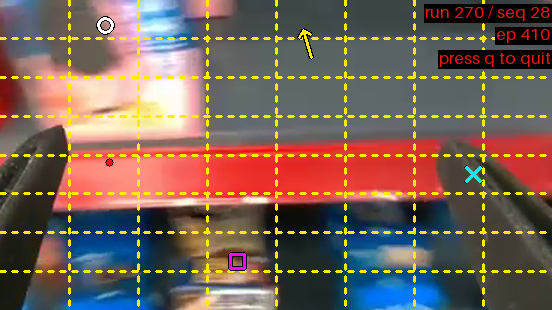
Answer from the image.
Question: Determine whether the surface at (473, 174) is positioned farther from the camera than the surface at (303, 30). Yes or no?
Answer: No

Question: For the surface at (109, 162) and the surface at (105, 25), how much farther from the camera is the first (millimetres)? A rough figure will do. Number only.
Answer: 37

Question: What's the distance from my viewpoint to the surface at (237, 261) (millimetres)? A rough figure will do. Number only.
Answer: 534

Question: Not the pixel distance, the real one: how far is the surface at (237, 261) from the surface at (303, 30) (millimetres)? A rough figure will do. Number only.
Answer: 286

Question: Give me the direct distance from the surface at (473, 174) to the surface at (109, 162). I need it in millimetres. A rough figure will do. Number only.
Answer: 167

